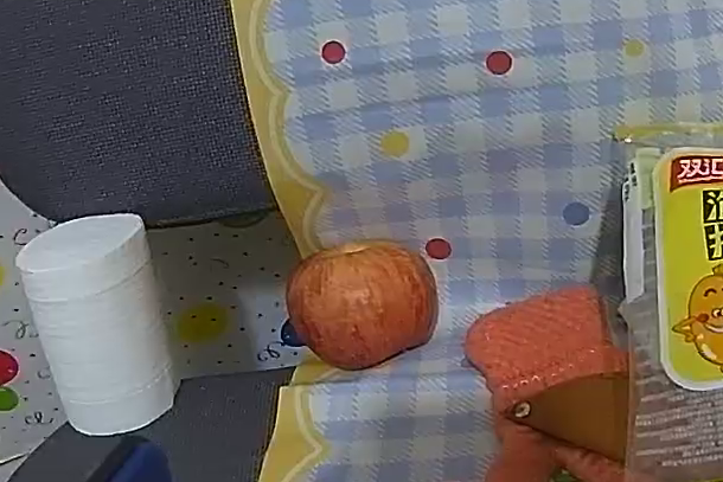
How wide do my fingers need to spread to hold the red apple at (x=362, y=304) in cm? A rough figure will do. 8
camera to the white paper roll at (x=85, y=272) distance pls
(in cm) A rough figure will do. 33
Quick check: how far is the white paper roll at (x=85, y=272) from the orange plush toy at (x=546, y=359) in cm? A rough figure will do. 23
